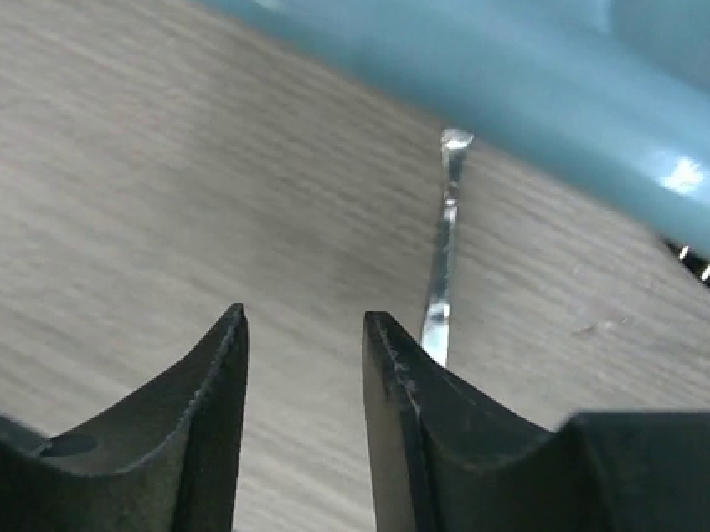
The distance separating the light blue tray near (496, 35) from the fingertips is 8 cm.
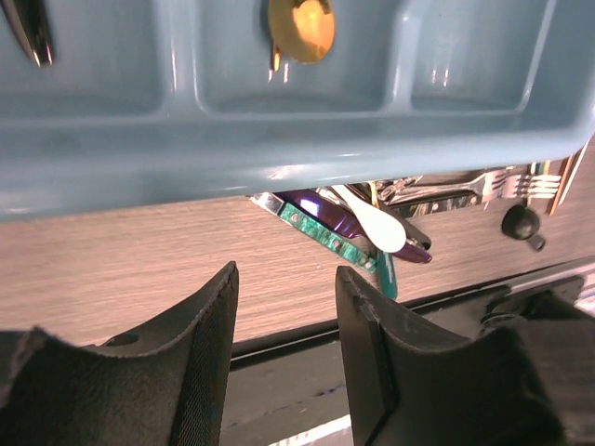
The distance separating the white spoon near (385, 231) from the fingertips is 15 cm.
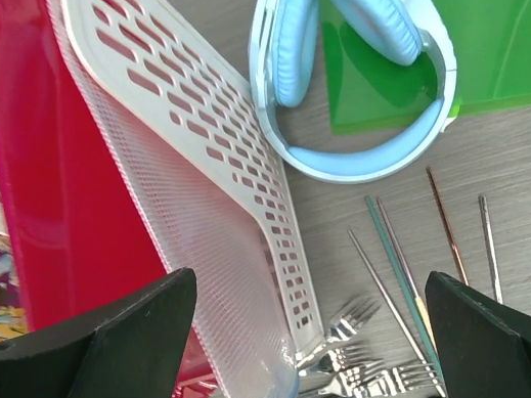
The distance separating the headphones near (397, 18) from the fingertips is 26 cm.
